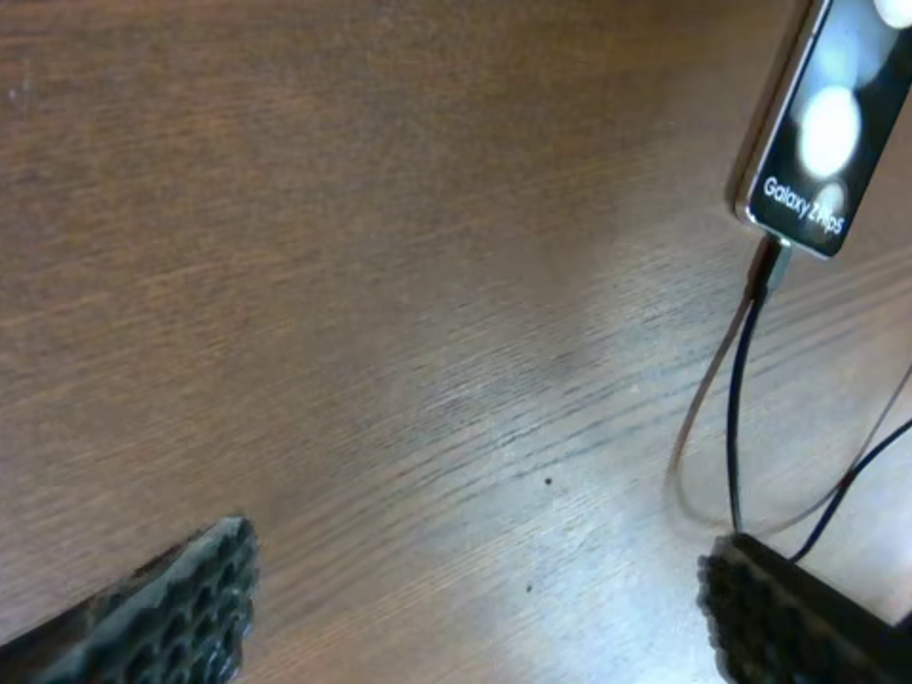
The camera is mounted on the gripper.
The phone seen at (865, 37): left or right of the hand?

right

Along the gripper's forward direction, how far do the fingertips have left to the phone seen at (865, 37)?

about 192 millimeters

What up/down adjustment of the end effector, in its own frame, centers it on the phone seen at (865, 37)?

up by 74 millimeters

